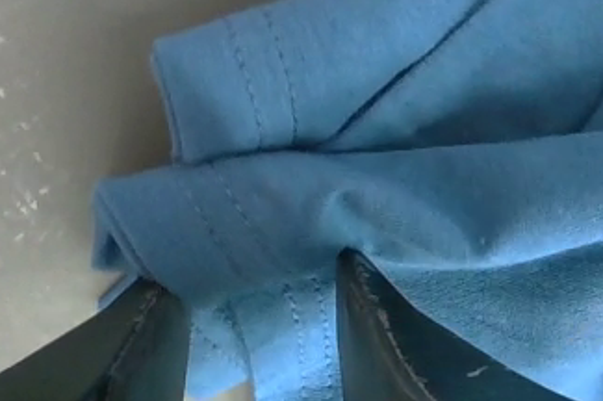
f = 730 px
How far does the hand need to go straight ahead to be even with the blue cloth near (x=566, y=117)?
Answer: 0.011 m
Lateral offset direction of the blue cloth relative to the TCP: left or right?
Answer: right
